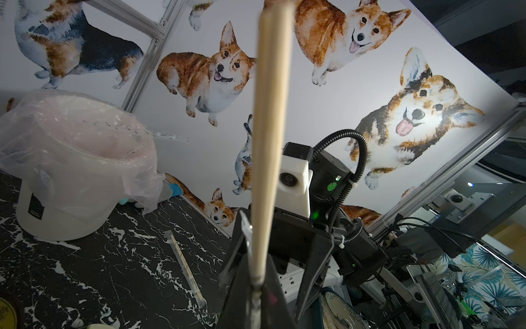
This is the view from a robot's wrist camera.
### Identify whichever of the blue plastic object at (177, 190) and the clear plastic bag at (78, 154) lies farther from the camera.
the blue plastic object

